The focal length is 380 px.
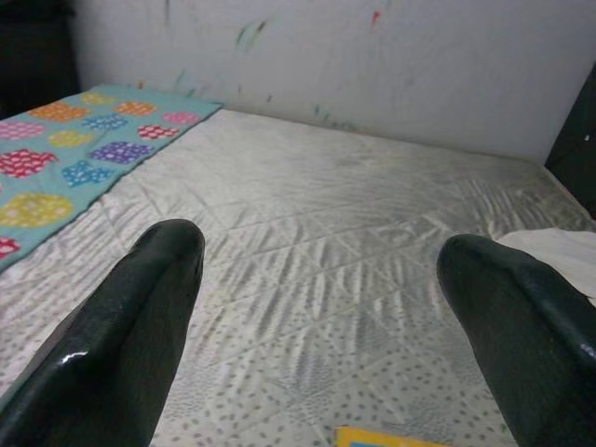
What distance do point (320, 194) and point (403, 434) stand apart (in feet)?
1.992

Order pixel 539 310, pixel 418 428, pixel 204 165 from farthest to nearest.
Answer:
1. pixel 204 165
2. pixel 418 428
3. pixel 539 310

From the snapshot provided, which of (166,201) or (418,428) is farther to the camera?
(166,201)

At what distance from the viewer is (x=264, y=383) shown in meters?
0.497

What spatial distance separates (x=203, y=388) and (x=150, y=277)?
46.6 cm

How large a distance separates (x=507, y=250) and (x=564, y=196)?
1.300 metres

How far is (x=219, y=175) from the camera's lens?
982mm

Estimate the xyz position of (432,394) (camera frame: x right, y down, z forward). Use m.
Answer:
(0.177, 0.234, 0.516)

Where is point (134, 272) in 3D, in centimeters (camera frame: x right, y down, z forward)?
(-3.2, 0.9, 7.2)

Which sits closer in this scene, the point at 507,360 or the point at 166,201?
the point at 507,360

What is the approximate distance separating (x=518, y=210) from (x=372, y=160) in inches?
17.23

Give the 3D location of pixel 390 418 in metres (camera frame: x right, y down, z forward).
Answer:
(0.111, 0.248, 0.478)

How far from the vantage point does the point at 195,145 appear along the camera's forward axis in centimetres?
112.9

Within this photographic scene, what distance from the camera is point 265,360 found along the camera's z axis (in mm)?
526

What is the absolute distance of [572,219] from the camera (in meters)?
1.026

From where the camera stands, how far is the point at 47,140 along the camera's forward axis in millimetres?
1030

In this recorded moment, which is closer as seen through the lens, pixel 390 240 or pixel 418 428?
pixel 418 428

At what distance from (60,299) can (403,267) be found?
599 mm

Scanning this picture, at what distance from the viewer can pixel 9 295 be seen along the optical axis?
576 millimetres

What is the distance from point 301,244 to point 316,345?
9.94 inches

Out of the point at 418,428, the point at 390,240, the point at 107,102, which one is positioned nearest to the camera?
the point at 418,428

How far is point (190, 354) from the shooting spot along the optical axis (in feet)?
1.706

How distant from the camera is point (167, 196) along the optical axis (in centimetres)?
86.6
